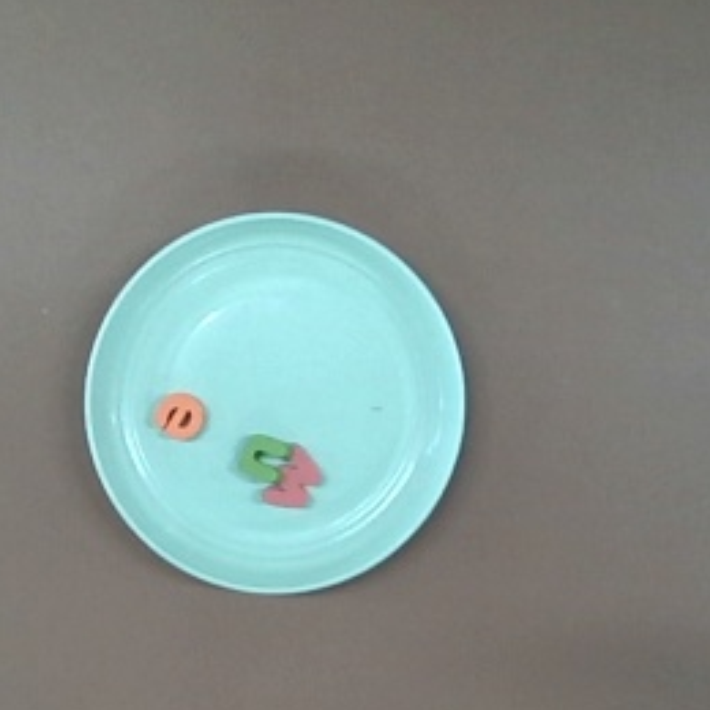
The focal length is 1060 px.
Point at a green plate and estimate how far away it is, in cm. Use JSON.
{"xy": [380, 345], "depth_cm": 56.5}
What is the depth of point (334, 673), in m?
0.599
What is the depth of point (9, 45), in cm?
55.3
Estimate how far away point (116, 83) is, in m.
0.554
